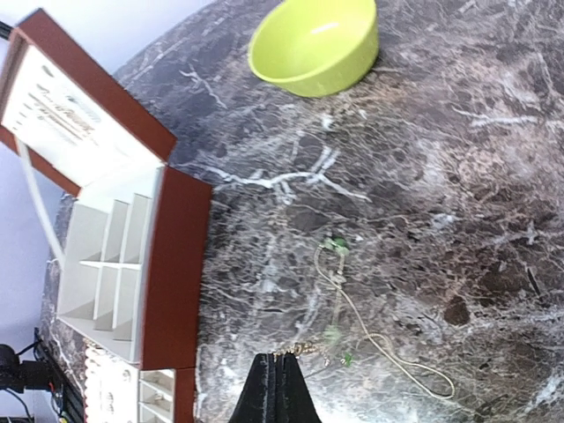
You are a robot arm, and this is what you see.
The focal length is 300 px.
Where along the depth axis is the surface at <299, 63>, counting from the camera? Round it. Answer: About 25 centimeters.
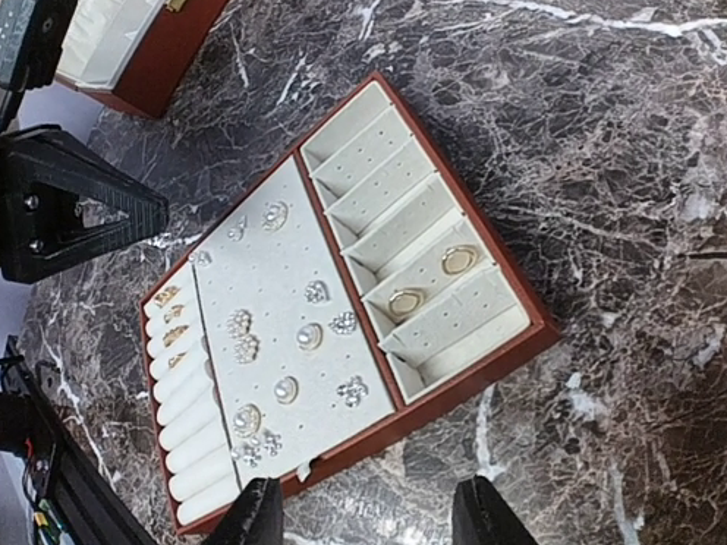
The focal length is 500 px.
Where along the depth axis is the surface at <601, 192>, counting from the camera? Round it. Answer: About 17 centimeters.
